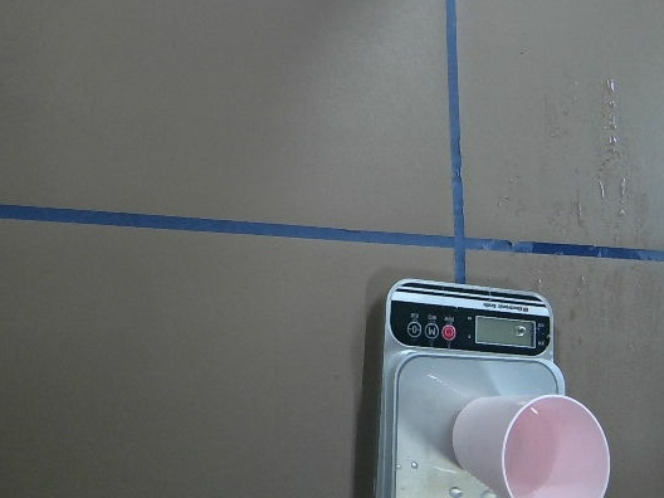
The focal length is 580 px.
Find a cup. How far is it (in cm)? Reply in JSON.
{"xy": [527, 447], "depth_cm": 41.8}
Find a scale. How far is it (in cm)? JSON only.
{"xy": [463, 343], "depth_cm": 46.3}
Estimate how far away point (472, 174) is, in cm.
51.7
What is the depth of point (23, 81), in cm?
43.1
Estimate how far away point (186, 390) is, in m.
0.419
